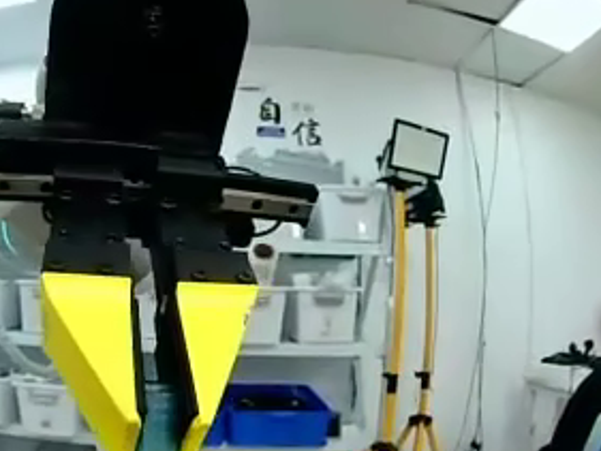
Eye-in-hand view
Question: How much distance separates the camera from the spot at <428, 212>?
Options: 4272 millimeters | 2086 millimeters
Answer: 2086 millimeters

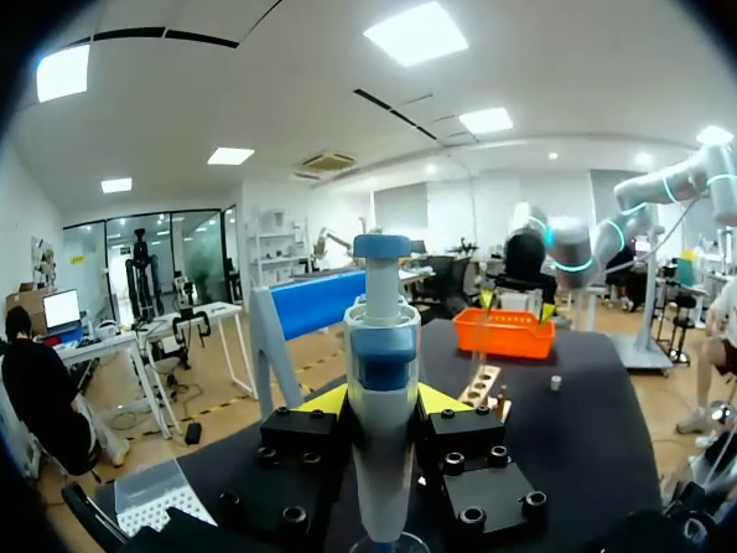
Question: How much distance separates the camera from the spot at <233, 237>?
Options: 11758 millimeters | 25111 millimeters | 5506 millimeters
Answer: 5506 millimeters

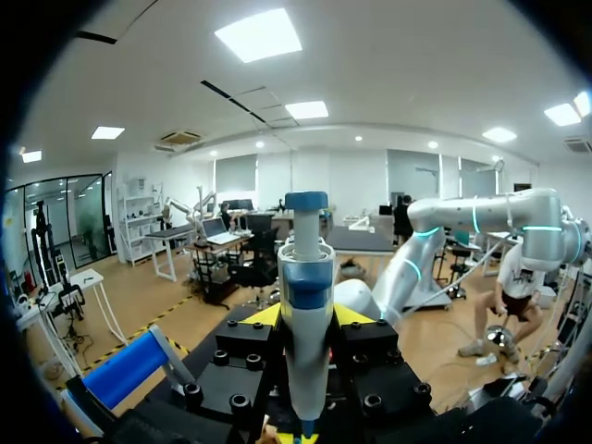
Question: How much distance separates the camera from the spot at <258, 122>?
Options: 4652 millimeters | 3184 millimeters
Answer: 3184 millimeters

